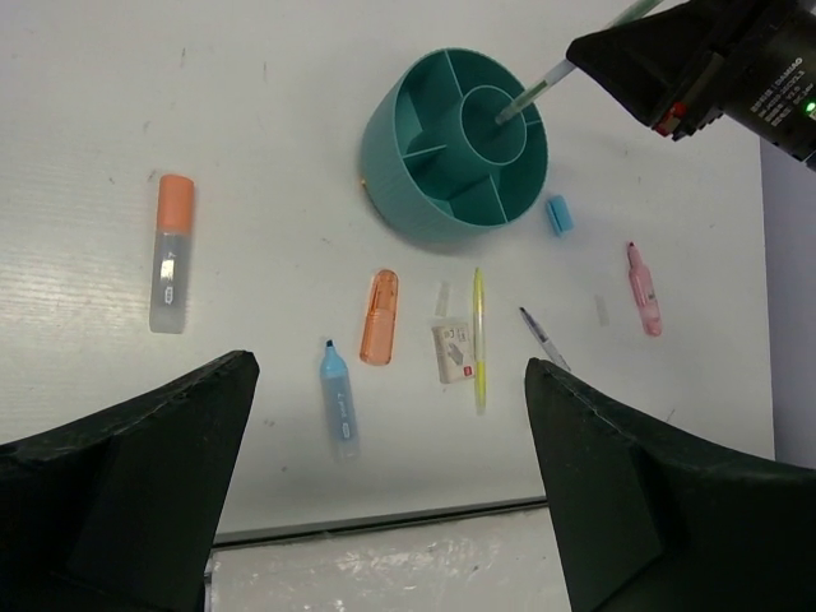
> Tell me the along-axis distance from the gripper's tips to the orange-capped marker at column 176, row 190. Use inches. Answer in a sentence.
The axial distance from the jaws to the orange-capped marker at column 176, row 190 is 8.8 inches.
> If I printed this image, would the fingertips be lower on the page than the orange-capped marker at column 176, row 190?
Yes.
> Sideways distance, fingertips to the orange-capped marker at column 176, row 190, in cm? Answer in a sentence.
Compared with the fingertips, the orange-capped marker at column 176, row 190 sits off to the side by 17.0 centimetres left.
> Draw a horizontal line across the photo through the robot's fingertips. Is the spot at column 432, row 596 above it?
No.
